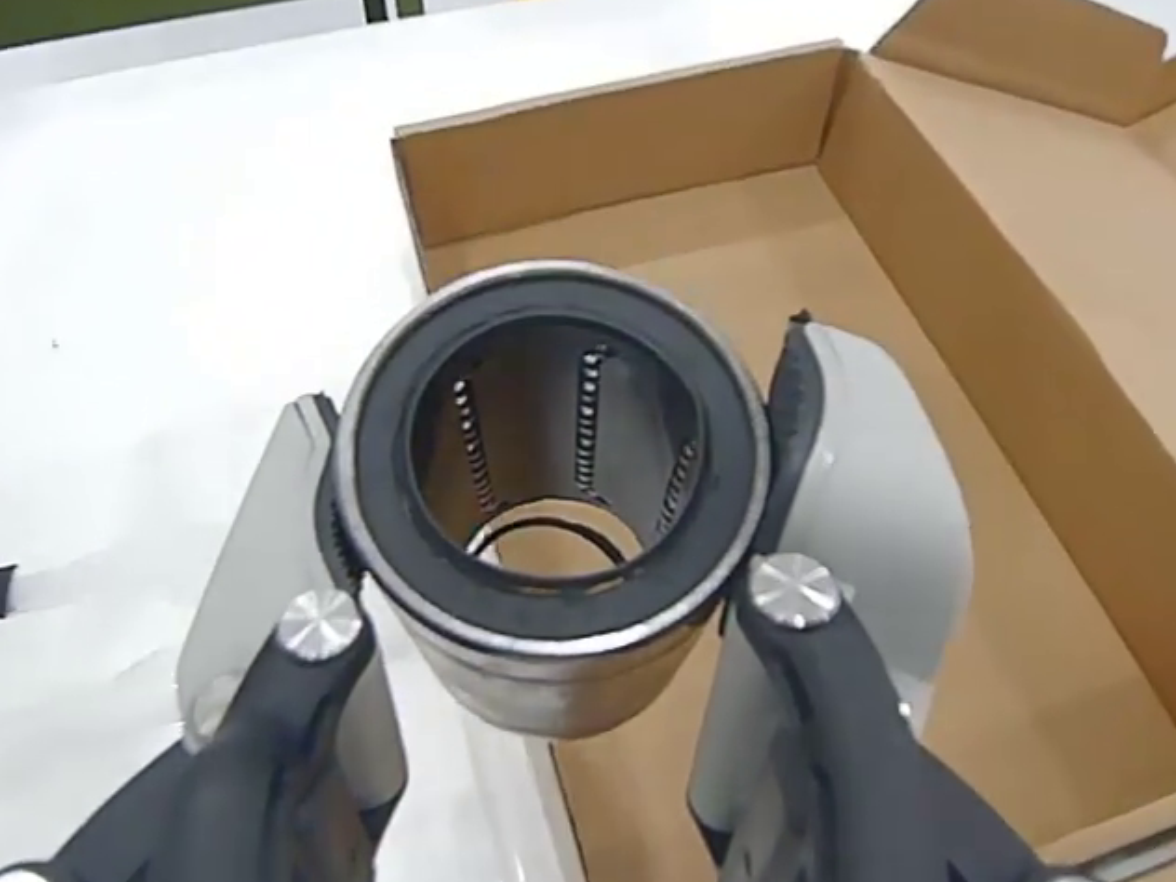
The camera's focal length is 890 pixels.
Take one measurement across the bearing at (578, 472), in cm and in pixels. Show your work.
Physical span ≈ 5.0 cm
Edge pixels: (400, 610), (730, 356)
Span in the image = √((730 - 400)² + (610 - 356)²) = 416 px
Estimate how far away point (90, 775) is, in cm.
28.8
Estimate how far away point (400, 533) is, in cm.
10.3
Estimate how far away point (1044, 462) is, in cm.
32.3
